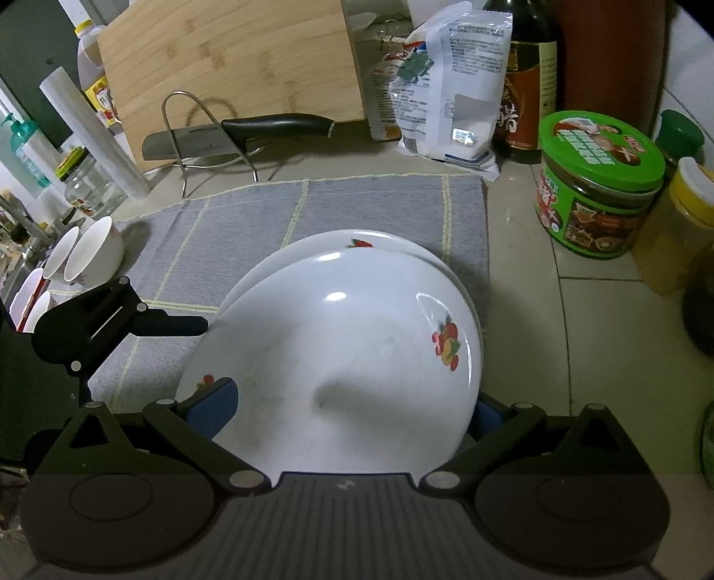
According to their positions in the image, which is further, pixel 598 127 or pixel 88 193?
pixel 88 193

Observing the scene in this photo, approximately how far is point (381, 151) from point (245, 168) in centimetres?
18.9

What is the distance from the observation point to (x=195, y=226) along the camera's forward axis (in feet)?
1.222

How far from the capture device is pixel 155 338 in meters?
0.298

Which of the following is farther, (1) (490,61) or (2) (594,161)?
(1) (490,61)

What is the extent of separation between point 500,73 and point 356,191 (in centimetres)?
17.8

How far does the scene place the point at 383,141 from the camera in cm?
34.9

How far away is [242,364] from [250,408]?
0.028 meters

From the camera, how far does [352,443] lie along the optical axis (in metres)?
0.147

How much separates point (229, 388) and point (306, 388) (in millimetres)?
57

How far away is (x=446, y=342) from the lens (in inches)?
5.49

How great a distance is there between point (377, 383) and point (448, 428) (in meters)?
0.053

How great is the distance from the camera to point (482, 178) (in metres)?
0.277

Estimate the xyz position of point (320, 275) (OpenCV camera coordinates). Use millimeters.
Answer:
(-15, -18, 190)

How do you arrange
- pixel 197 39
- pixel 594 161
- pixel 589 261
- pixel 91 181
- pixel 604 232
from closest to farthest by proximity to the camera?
pixel 594 161 < pixel 604 232 < pixel 589 261 < pixel 197 39 < pixel 91 181

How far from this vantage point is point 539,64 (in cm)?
17.8

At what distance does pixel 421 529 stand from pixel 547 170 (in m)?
0.239

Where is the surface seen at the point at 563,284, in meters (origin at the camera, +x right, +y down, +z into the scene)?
(0.158, -0.016, 0.205)

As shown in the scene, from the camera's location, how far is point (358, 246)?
7.85 inches

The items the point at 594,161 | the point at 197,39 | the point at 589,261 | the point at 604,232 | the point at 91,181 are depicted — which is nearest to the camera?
the point at 594,161

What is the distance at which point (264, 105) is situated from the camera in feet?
1.002

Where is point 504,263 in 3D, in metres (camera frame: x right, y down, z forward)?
(0.119, -0.033, 0.228)

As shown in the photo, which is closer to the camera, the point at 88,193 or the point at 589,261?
the point at 589,261
